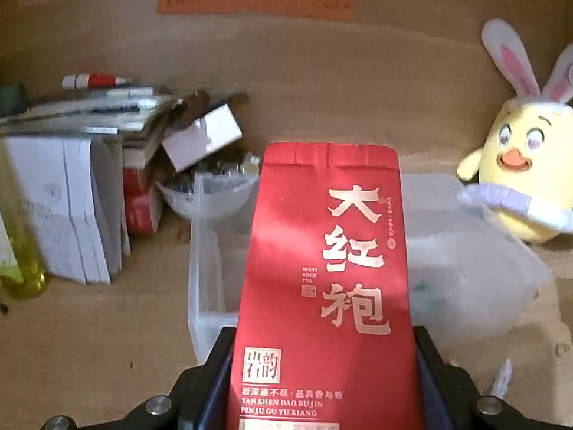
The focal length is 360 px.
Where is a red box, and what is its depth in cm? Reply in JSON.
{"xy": [323, 412], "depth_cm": 8.8}
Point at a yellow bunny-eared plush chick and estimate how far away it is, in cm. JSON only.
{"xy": [536, 150], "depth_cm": 34.8}
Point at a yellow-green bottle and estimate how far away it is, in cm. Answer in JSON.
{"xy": [18, 238], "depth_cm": 22.8}
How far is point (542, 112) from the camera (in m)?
0.347
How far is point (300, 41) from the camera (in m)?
0.351
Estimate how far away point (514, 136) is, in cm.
37.1
